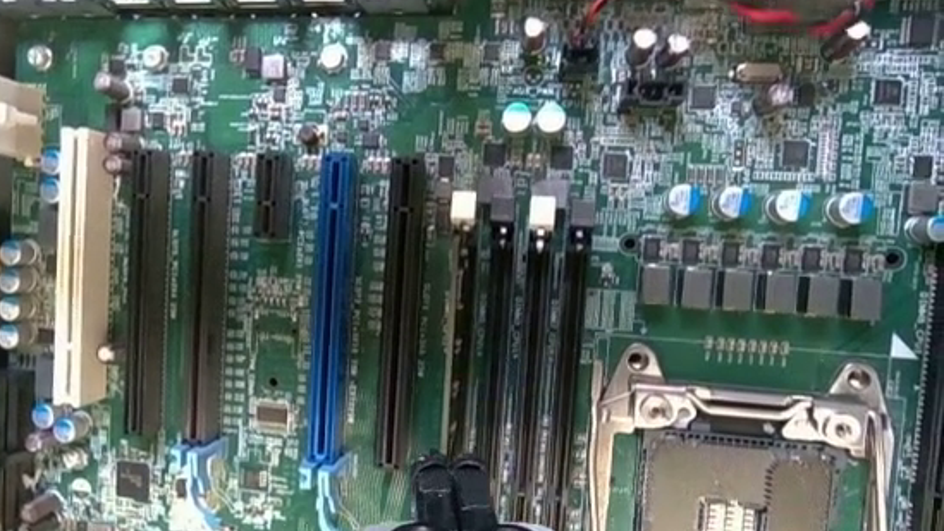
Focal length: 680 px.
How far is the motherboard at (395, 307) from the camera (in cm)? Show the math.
Actual size ~ 27.0 cm
Opposite edges: (2, 309), (930, 305)
Apparent size = sqrt((930 - 2)**2 + (309 - 305)**2) = 928 px
Distance = focal length * actual size / apparent size = 680 * 27.0 / 928 = 19.8 cm
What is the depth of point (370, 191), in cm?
20.1
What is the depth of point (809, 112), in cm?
17.7
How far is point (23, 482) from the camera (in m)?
0.223
